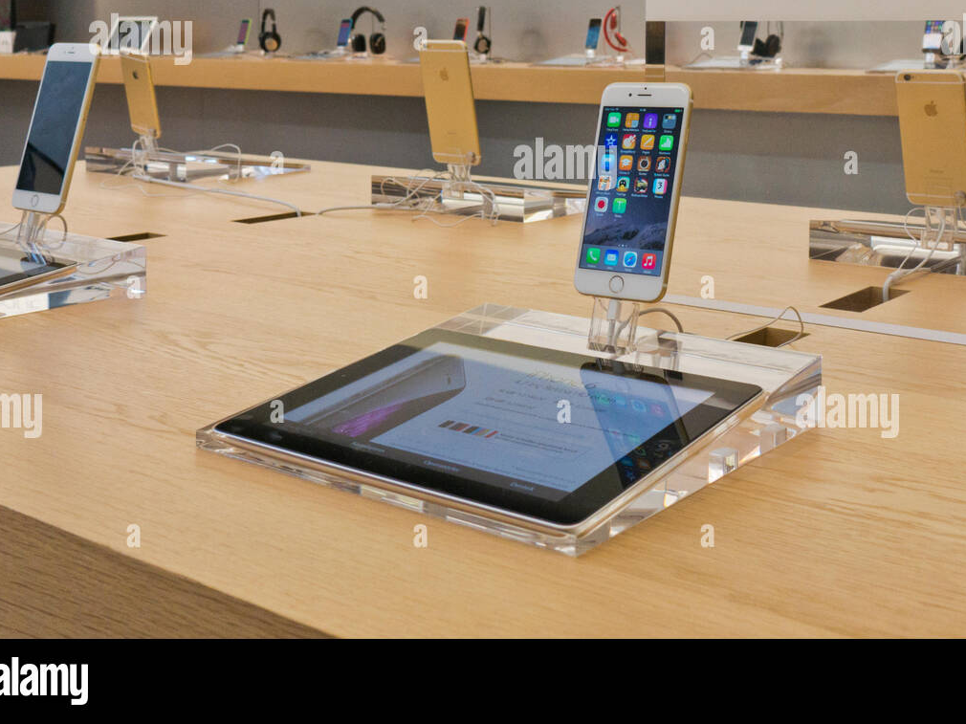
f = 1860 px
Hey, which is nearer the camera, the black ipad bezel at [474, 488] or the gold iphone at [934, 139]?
black ipad bezel
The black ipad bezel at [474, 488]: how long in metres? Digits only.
0.30
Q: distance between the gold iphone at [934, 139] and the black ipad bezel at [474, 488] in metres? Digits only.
0.71
